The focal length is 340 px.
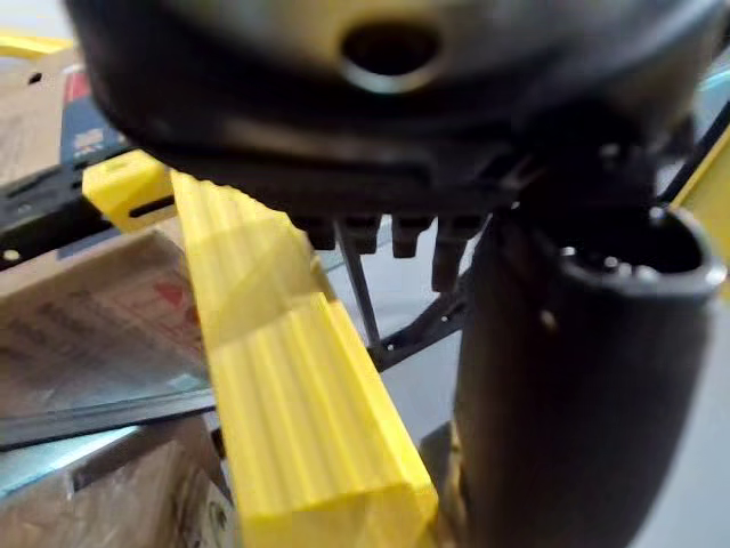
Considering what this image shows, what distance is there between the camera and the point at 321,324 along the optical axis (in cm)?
11.8

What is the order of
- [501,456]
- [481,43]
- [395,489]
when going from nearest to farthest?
[481,43]
[501,456]
[395,489]

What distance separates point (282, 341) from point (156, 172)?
13.4cm

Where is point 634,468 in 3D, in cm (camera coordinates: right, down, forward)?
(3.7, 2.5, 4.9)

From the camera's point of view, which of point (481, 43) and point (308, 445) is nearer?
point (481, 43)

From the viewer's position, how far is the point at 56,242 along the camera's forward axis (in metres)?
0.190

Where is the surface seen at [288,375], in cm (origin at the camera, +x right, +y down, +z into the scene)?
(-3.0, 2.6, 11.0)

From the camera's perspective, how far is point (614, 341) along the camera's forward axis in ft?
0.148

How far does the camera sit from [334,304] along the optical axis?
12.2 cm

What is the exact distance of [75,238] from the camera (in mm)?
193

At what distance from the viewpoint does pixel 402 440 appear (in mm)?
95

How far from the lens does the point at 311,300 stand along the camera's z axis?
123 millimetres

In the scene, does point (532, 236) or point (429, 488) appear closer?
point (532, 236)

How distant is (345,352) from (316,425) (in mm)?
24

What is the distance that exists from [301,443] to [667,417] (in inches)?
3.33

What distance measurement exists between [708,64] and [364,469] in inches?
3.95

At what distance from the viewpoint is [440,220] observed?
9.0 cm

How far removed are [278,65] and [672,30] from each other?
0.046m

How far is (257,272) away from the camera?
0.133 m

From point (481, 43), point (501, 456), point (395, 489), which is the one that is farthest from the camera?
point (395, 489)

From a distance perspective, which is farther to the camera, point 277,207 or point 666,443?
point 277,207

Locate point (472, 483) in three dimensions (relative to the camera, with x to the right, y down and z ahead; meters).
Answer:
(0.018, 0.038, 0.068)

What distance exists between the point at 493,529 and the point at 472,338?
0.037 meters
